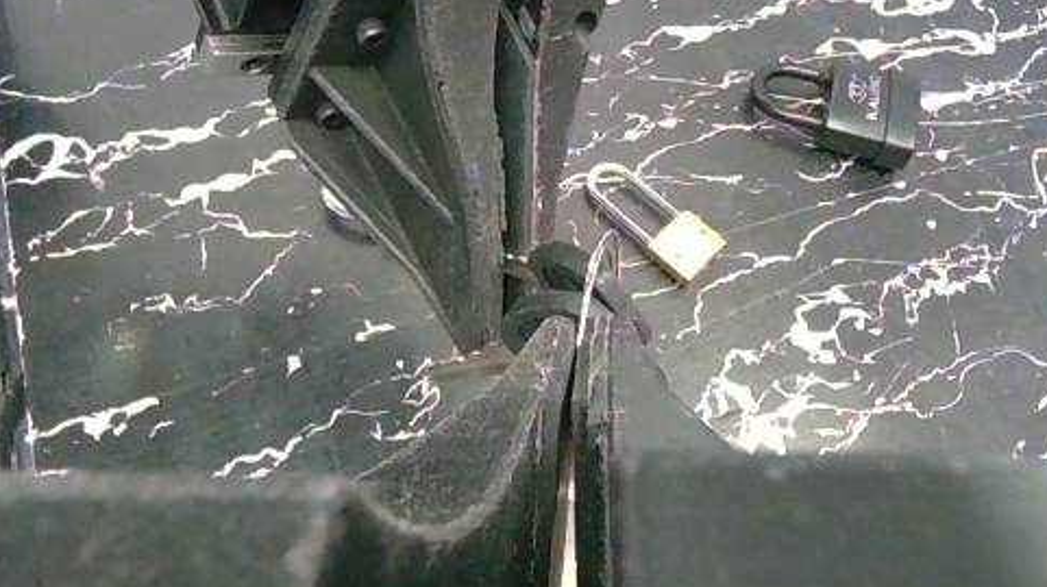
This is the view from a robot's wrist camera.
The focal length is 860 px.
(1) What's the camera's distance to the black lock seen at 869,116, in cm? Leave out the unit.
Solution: 44.2
